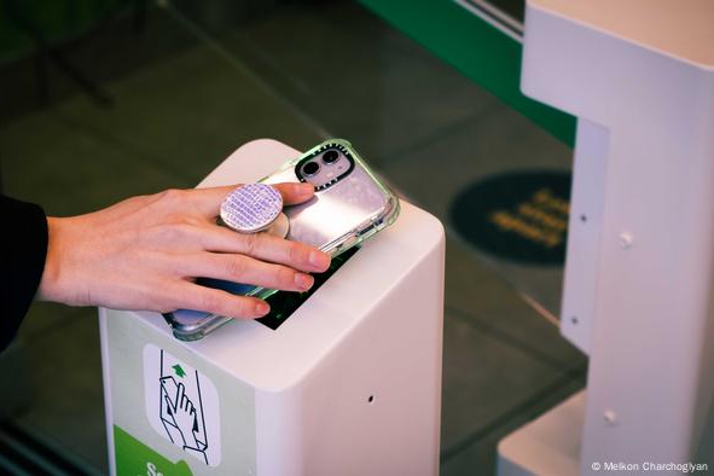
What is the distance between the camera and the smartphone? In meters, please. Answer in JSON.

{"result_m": 1.15}

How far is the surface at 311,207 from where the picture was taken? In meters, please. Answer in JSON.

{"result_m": 1.16}

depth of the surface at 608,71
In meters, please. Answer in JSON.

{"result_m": 1.25}

